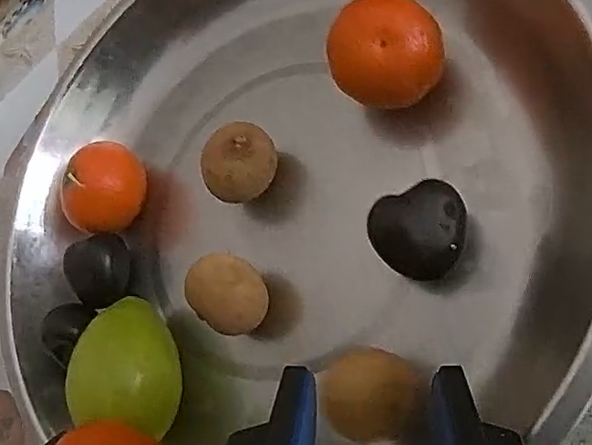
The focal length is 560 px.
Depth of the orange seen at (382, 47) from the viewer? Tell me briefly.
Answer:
About 15.6 cm from the camera.
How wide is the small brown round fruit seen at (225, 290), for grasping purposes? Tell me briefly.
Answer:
Close to 2.7 cm.
